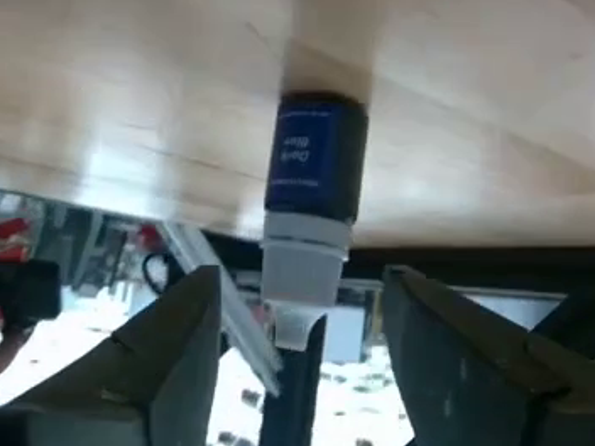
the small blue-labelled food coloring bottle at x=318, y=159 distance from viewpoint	10.4cm
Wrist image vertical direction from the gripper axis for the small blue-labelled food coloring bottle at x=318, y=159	up
